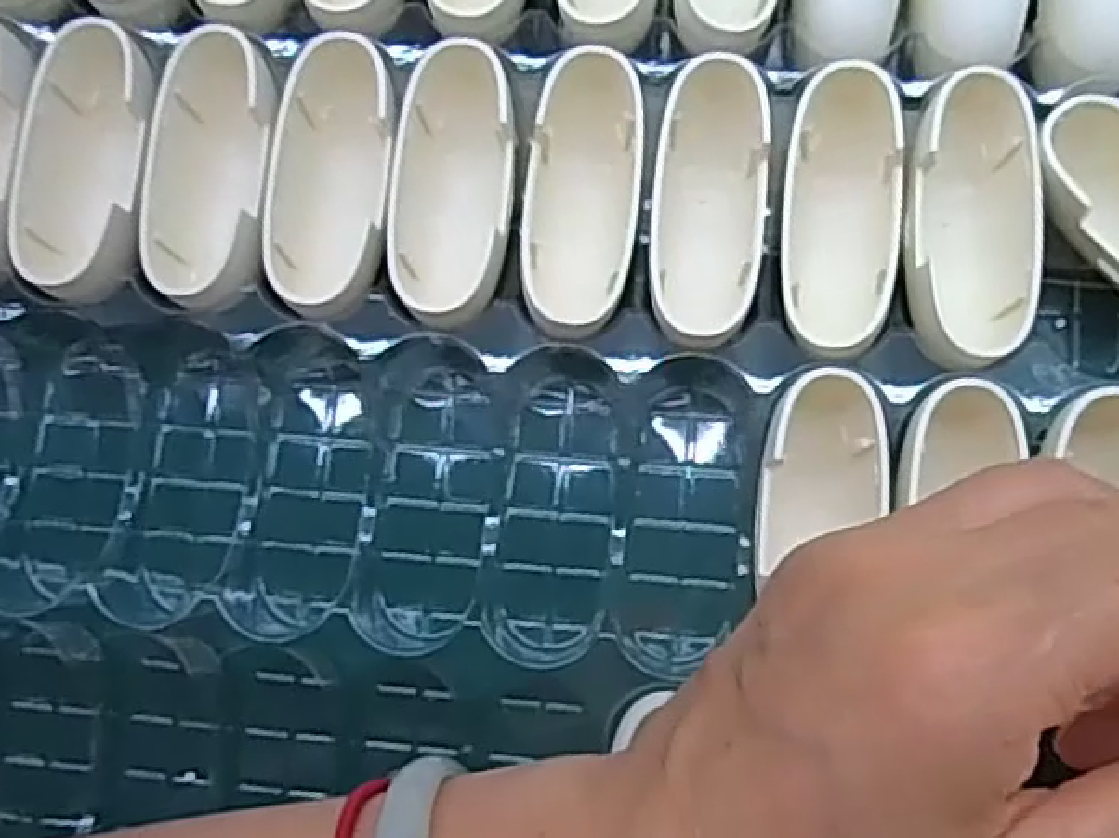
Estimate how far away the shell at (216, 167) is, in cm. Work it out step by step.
Edge pixels: (221, 24), (191, 309)
True size ~ 7.2 cm
Size in pixels = sqrt((221 - 191)**2 + (309 - 24)**2) = 287 px
Focal length ~ 1080 px
Depth = focal length * true size / size in pixels = 1080 * 7.2 / 287 = 27.1 cm
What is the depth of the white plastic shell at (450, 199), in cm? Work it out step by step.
Edge pixels: (467, 38), (437, 327)
True size ~ 7.3 cm
Size in pixels = sqrt((467 - 437)**2 + (327 - 38)**2) = 291 px
Depth = focal length * true size / size in pixels = 1080 * 7.3 / 291 = 27.1 cm
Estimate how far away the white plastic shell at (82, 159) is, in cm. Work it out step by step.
Edge pixels: (97, 17), (64, 302)
True size ~ 7.4 cm
Size in pixels = sqrt((97 - 64)**2 + (302 - 17)**2) = 287 px
Depth = focal length * true size / size in pixels = 1080 * 7.4 / 287 = 27.8 cm
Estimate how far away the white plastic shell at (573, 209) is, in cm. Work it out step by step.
Edge pixels: (597, 46), (566, 337)
True size ~ 7.2 cm
Size in pixels = sqrt((597 - 566)**2 + (337 - 46)**2) = 293 px
Depth = focal length * true size / size in pixels = 1080 * 7.2 / 293 = 26.5 cm
